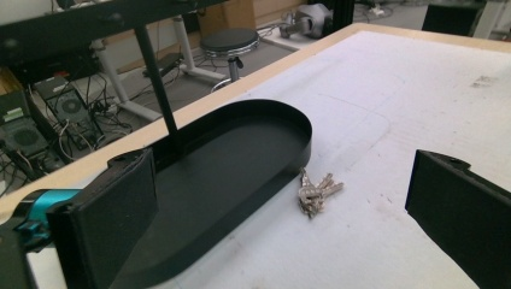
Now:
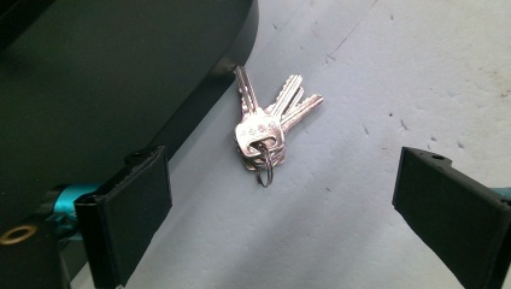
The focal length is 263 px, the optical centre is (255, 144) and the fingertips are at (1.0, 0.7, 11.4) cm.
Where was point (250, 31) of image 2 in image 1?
[306, 154]
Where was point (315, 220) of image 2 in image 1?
[341, 240]
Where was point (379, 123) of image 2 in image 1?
[375, 198]
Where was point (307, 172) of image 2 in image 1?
[336, 217]
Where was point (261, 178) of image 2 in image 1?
[311, 216]
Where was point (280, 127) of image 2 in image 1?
[322, 192]
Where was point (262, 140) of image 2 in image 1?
[313, 197]
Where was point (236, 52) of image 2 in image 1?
[299, 162]
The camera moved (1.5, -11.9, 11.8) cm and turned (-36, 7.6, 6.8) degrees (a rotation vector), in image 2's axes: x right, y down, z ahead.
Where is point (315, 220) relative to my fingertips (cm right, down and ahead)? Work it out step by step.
Match in image 1: (341, 240)
Lens distortion: small
Corrected for the turn = (341, 240) rotated by (36, -7.6, -6.8) degrees = (302, 60)
Parallax in y = 60 - 220 = -160 px
Pixels from centre = 60 - 144 = -84 px
Depth = (focal length * move down - pixels from centre * move ahead) / parallax = (263 * (-11.9) - (-84) * 11.8) / (-160) = (-3129.7 - (-991.2)) / (-160) = -2138.5 / (-160) = 13.4 cm
Right of the camera = (x - centre x) * depth / focal length = (315 - 255) * 13.4 / 263 = 3.1 cm
Down from the camera = (y - centre y) * depth / focal length = (220 - 144) * 13.4 / 263 = 3.9 cm
Offset = (right, down, depth) - fingertips = (3.1, 3.9, 13.4) - (1.0, 0.7, 11.4) = (2.1, 3.2, 2.0) cm
Would closing now pinch that exact spot? no
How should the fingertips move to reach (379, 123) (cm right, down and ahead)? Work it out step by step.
Match in image 1: (375, 198)
Lens distortion: small
Corrected for the turn = (375, 198) rotated by (36, -7.6, -6.8) degrees = (338, 13)
Parallax in y = 13 - 123 = -110 px
Pixels from centre = 13 - 144 = -131 px
Depth = (focal length * move down - pixels from centre * move ahead) / parallax = (263 * (-11.9) - (-131) * 11.8) / (-110) = (-3129.7 - (-1545.8)) / (-110) = -1583.9 / (-110) = 14.4 cm
Right of the camera = (x - centre x) * depth / focal length = (379 - 255) * 14.4 / 263 = 6.8 cm
Down from the camera = (y - centre y) * depth / focal length = (123 - 144) * 14.4 / 263 = -1.1 cm
Offset = (right, down, depth) - fingertips = (6.8, -1.1, 14.4) - (1.0, 0.7, 11.4) = (5.8, -1.8, 3.0) cm
Would closing now pinch that exact spot? no
